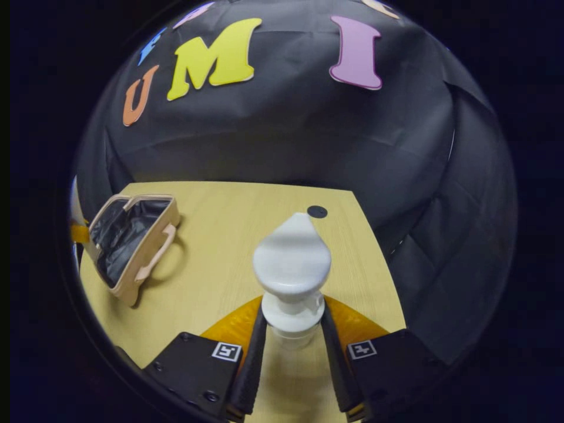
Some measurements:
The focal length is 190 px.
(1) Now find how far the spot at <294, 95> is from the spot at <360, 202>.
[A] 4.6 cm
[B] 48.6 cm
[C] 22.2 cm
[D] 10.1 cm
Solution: B
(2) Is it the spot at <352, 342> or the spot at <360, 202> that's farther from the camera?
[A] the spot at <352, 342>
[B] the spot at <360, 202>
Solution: B
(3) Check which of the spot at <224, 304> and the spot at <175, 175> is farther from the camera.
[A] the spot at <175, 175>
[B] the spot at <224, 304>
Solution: A
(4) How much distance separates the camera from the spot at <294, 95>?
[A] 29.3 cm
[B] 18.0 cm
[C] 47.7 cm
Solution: C
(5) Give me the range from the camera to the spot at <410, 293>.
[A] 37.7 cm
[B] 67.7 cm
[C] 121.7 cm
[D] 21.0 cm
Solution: B
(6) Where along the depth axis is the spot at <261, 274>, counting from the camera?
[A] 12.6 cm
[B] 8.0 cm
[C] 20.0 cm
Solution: B
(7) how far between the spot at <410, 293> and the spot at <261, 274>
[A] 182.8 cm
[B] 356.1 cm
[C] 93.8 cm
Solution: C
